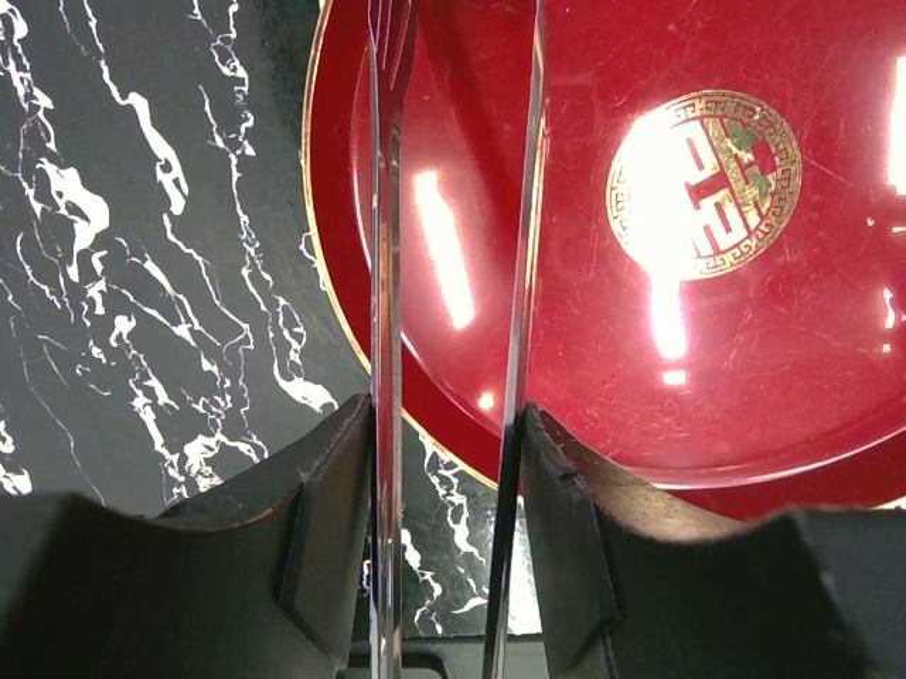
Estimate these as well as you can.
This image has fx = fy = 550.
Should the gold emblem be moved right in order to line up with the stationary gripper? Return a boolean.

False

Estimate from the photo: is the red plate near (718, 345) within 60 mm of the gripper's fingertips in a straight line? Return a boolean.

False

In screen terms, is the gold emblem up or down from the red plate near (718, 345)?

Up

